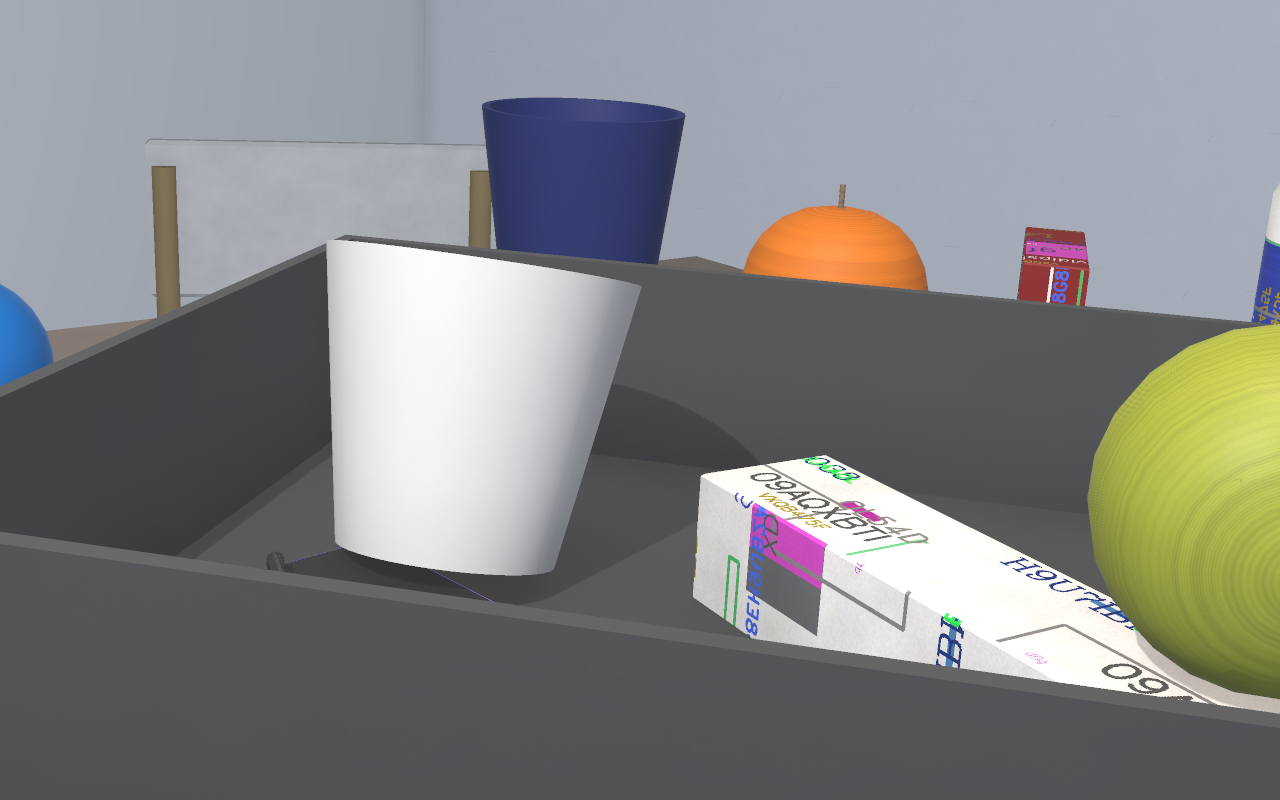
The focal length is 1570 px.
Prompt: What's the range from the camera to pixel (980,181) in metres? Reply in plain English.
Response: I'd estimate 3.91 m.

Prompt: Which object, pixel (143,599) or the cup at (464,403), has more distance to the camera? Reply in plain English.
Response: the cup at (464,403)

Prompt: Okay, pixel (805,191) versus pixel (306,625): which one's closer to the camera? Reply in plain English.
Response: Going with pixel (306,625).

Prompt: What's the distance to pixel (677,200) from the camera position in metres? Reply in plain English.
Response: 4.37 m, roughly.

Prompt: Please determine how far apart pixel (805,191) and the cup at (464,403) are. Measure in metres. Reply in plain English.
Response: About 3.82 m, straight-line.

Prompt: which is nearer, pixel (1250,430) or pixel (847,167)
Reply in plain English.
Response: Should be pixel (1250,430).

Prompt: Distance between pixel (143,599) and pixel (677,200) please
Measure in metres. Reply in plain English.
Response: That's roughly 4.13 m.

